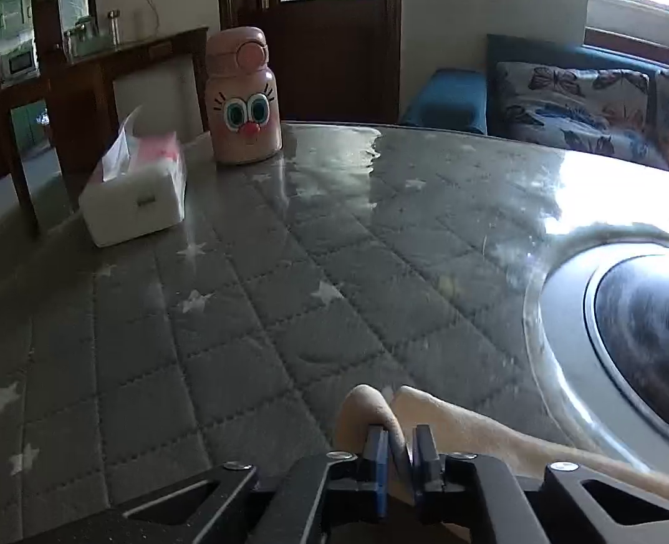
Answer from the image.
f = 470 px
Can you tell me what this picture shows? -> It shows my gripper holding a piece of beige cloth over a table with a grey quilted-pattern cover, with a pink bottle and a pack of tissues standing on it.
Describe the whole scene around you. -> I'm in a room at a table with a grey, star-patterned cover and a dark round inset in a shiny surround on the right. A pink bottle with a cartoon face and a pack of tissues are on the table, and my gripper has hold of a beige cloth. Behind the table are a dark wooden door, a wooden side table and a blue sofa with patterned cushions.
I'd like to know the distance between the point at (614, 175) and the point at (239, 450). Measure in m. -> around 0.481 metres
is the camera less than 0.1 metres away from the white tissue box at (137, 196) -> no
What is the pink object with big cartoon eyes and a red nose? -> A pink bottle
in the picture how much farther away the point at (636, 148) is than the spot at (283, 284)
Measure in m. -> around 1.037 metres
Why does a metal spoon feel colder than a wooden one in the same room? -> Metal conducts heat away from your hand faster than wood does.
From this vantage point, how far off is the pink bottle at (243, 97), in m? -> around 0.463 metres
